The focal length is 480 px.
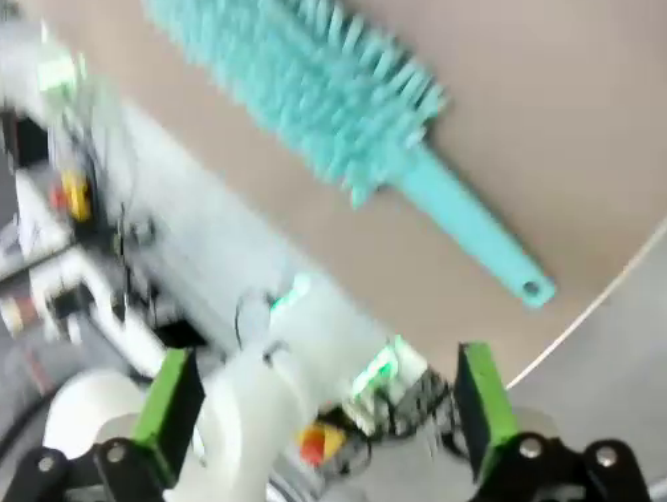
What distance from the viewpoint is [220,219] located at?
0.762 meters

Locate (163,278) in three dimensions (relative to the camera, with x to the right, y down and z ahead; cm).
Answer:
(-35.3, 5.7, 96.0)

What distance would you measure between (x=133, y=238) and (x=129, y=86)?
1.479 feet

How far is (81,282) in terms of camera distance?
3.276 feet

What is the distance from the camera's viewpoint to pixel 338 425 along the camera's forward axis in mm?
668

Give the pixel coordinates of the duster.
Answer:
(285, 63)

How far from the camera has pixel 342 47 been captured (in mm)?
299

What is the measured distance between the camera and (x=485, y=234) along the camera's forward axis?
31.1 centimetres

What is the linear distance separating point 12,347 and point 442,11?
359.9 cm

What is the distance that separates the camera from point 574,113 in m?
0.256

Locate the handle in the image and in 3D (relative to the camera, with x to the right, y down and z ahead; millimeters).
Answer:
(470,238), at (93, -8, 319)

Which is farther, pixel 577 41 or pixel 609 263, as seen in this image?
pixel 609 263

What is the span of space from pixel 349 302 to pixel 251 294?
260 mm

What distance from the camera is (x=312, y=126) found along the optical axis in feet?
1.071

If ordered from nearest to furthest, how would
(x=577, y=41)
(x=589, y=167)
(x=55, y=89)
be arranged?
(x=577, y=41)
(x=589, y=167)
(x=55, y=89)

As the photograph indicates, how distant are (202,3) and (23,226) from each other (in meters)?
1.106

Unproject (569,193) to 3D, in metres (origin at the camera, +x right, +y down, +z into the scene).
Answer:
(0.151, -0.036, 0.280)

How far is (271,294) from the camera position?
0.764 meters

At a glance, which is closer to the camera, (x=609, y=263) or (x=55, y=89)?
(x=609, y=263)
